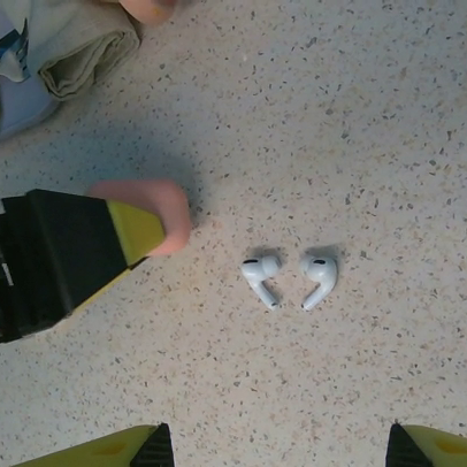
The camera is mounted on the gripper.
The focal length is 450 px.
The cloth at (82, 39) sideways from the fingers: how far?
0.124 metres to the left
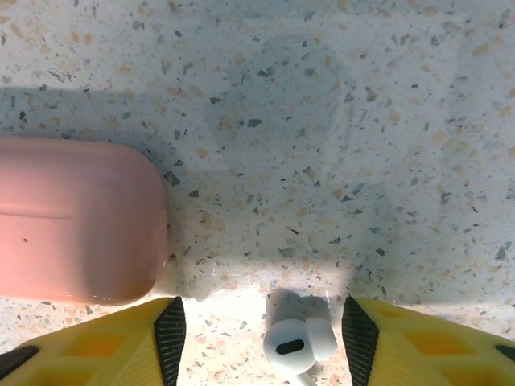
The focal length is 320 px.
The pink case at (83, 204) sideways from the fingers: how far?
0.041 metres to the left
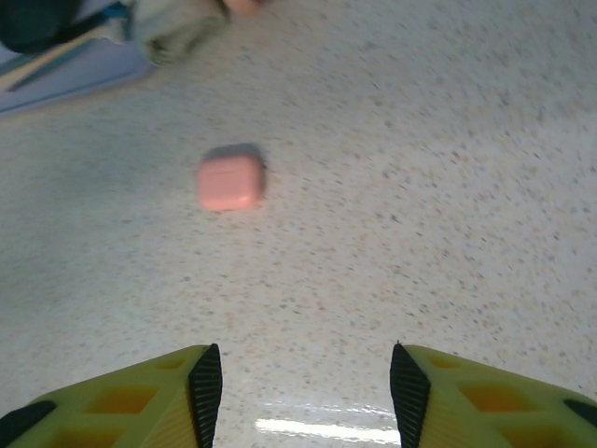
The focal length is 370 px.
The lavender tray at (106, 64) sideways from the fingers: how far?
0.199 metres to the left
